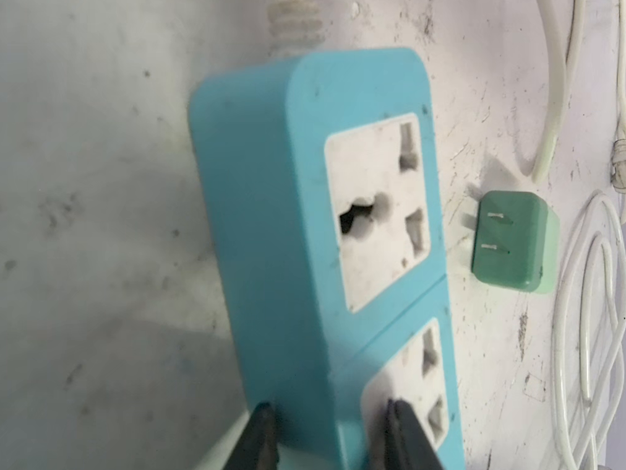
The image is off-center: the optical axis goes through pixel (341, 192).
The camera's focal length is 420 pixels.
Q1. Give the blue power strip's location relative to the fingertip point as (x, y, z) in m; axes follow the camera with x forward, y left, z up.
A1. (-0.014, 0.003, 0.022)

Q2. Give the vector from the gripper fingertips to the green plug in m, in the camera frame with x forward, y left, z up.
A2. (0.091, -0.081, 0.025)

